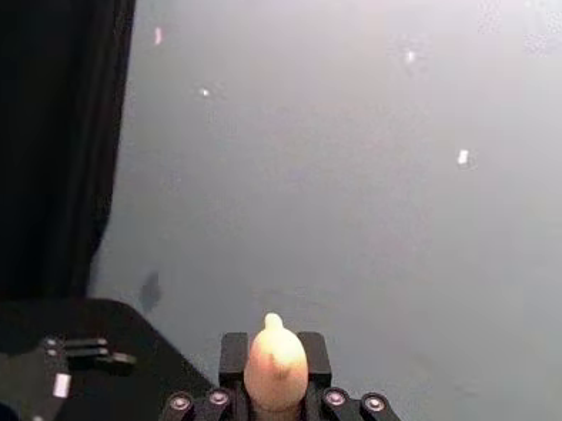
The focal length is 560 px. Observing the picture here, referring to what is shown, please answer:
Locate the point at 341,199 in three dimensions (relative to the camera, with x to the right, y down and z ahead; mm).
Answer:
(63, -13, 596)

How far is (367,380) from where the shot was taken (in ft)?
1.837

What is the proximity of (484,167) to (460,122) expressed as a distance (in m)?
0.047

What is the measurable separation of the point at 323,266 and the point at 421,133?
0.179 metres

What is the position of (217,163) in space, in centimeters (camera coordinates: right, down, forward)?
(-8.8, -6.5, 77.1)

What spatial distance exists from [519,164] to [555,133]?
0.035 metres

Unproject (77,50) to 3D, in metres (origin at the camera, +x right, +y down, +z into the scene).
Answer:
(-0.363, -0.285, 0.965)

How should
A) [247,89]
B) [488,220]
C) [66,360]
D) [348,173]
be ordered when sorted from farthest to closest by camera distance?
[247,89]
[348,173]
[488,220]
[66,360]

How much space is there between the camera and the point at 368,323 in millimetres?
561

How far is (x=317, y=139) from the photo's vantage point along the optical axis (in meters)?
0.627

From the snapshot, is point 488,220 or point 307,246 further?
point 307,246

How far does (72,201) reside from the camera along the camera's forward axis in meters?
0.995

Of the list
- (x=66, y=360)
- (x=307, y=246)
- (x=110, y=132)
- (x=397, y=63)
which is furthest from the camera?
(x=110, y=132)

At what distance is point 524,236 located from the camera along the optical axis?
45.0 centimetres

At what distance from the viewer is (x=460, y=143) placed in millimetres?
494

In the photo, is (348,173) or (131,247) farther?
(131,247)

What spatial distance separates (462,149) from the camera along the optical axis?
19.35 inches

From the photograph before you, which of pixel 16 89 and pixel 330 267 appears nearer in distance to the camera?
pixel 330 267

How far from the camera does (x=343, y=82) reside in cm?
60.1

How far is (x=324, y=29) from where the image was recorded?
0.625 metres

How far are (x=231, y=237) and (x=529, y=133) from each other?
0.400m

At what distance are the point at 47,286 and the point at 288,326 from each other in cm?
58.2

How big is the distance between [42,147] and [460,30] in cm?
75.6
